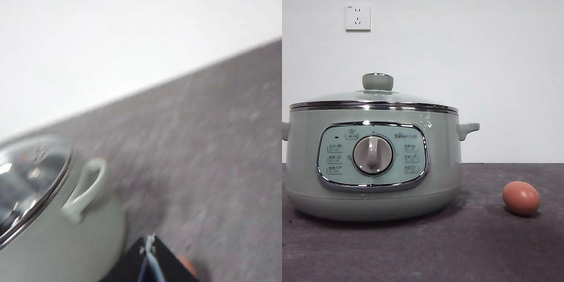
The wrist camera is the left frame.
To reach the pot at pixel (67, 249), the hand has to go left.
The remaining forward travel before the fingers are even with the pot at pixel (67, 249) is 167 millimetres.
